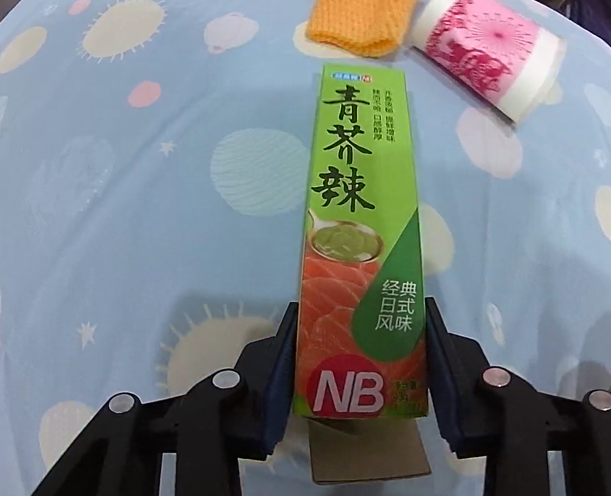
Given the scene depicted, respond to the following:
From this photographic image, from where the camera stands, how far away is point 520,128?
18.7cm

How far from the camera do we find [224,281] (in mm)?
147

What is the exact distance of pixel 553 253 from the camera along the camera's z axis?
163 mm

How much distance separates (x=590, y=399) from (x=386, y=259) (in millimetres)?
72

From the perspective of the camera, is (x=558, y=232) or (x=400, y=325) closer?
(x=400, y=325)

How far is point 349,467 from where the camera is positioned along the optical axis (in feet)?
0.32

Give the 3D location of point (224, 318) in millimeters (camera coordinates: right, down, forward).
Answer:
(-33, 28, 142)

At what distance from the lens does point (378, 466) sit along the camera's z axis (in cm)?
9.6

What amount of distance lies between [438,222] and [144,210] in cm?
13.6

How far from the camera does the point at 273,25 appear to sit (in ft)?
0.65

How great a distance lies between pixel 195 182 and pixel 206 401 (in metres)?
0.11

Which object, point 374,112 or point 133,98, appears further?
point 133,98

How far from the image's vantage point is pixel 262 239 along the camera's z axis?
15.4 cm

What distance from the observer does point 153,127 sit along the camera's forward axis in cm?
16.7

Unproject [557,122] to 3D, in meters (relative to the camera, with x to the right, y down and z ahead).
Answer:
(0.170, -0.083, 0.192)

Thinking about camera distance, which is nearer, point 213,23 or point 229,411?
point 229,411

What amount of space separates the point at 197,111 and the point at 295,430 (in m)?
0.15

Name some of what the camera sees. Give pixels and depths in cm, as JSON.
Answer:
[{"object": "green box", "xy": [362, 240], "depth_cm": 11.3}]
